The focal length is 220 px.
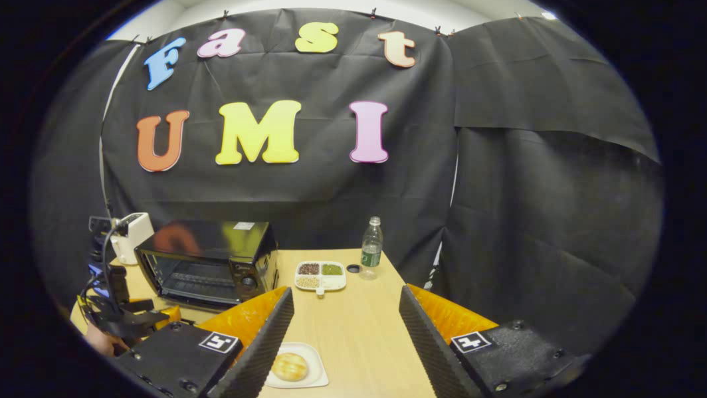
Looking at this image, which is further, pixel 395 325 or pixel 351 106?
pixel 351 106

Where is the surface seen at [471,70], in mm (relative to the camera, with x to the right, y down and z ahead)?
(622, -771, 782)

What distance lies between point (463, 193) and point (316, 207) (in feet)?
2.191

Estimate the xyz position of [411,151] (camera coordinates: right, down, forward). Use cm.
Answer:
(26.5, -24.4, 92.3)

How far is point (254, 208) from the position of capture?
2.687 ft

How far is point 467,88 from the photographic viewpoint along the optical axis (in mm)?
835

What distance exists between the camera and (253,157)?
0.791 m

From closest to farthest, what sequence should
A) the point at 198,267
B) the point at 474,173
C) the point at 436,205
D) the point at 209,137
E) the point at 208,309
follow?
the point at 208,309, the point at 198,267, the point at 209,137, the point at 474,173, the point at 436,205

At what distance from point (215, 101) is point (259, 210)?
0.593 m

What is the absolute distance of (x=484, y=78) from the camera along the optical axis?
2.383 feet

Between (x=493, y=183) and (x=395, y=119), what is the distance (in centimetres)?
52.2

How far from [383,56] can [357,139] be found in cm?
54.0

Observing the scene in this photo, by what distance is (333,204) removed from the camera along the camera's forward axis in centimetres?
88.8

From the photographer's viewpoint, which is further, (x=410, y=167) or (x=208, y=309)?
(x=410, y=167)

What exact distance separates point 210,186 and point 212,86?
20.60 inches

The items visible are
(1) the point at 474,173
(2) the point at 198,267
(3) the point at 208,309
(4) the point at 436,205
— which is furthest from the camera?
(4) the point at 436,205

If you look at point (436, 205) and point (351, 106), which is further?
point (436, 205)

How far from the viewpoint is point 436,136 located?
934 mm

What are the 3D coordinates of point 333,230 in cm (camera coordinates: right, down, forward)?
(-8.7, 15.2, 90.4)

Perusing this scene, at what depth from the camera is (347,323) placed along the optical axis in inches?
16.77

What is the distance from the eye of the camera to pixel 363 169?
0.890 m

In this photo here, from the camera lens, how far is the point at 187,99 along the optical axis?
0.613m

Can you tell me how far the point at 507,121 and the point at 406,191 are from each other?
0.598m
